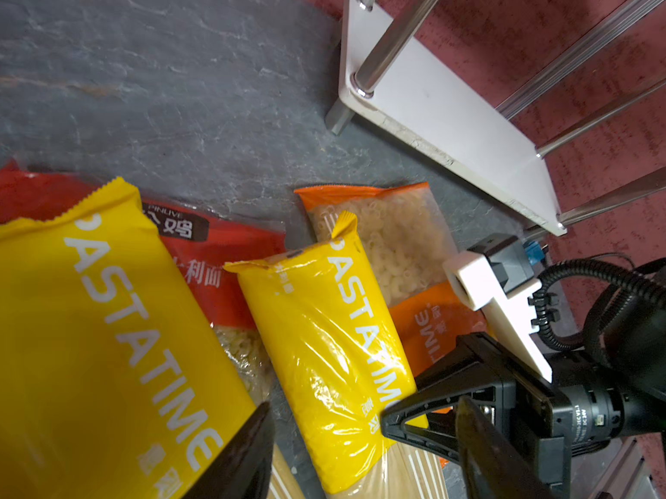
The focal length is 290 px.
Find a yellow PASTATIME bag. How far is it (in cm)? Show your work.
Pixel: (313, 292)
Endpoints: (294, 252), (383, 454)
Size in the image = sqrt((383 - 294)**2 + (454 - 252)**2) = 221 px
Actual size ~ 14.2 cm
Depth = focal length * actual size / size in the image = 290 * 14.2 / 221 = 18.6 cm
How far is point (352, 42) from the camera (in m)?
0.337
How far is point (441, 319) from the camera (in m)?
0.303
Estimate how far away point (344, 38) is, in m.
0.341
